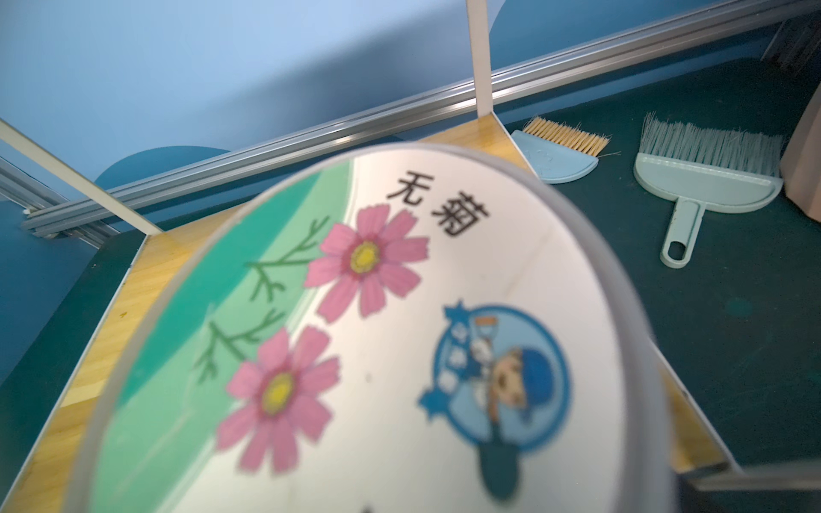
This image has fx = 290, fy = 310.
* **offset to the green hand brush near (x=705, y=168), gripper frame (inches):** right 12.3; up 0.7; forward 9.7
